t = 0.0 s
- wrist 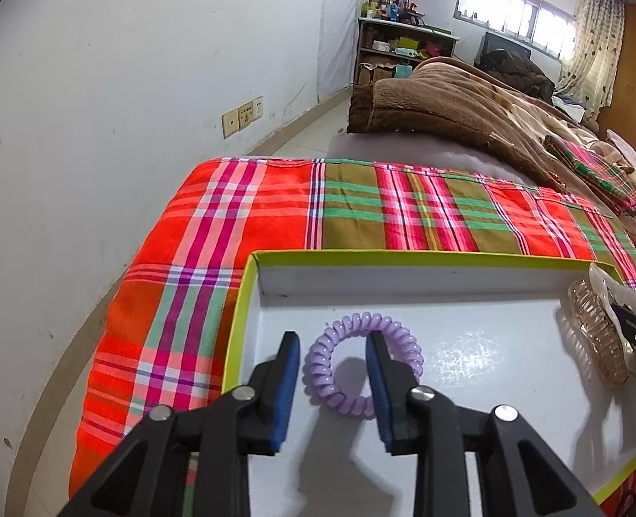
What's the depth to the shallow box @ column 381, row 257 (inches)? ~5.4in.
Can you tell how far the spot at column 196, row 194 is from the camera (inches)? ~8.1in.
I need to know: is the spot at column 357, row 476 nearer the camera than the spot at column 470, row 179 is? Yes.
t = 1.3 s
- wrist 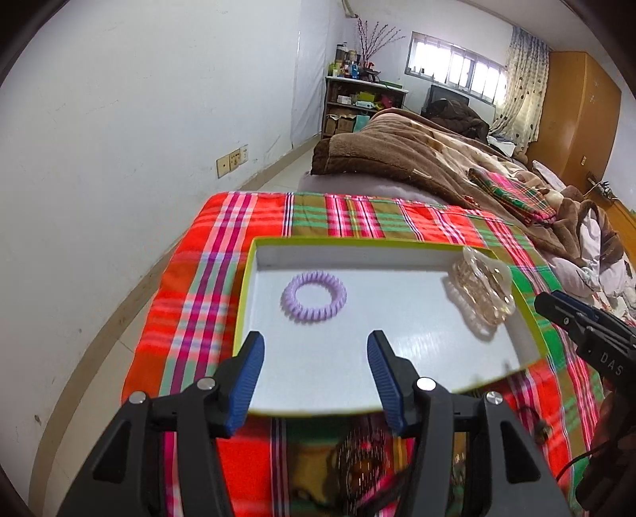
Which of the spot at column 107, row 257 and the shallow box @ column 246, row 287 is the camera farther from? The spot at column 107, row 257.
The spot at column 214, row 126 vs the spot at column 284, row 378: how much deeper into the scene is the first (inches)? ~25.8in.
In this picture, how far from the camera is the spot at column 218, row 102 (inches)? ~30.5in.
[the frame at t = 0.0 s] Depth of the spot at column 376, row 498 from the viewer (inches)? ~3.3in.
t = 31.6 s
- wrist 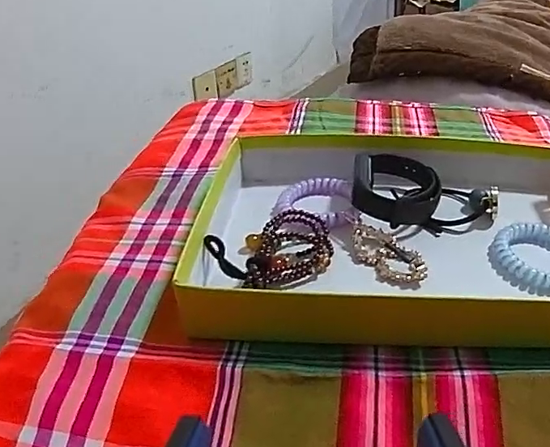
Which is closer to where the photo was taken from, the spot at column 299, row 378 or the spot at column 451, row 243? The spot at column 299, row 378.
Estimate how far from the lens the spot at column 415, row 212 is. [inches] ~10.7in.
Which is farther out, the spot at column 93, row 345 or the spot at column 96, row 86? The spot at column 96, row 86.
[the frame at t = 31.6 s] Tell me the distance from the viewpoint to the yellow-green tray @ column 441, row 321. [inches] ~7.8in.
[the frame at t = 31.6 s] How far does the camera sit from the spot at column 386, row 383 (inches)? ~7.8in.
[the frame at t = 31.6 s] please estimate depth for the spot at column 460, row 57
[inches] ~20.5in.
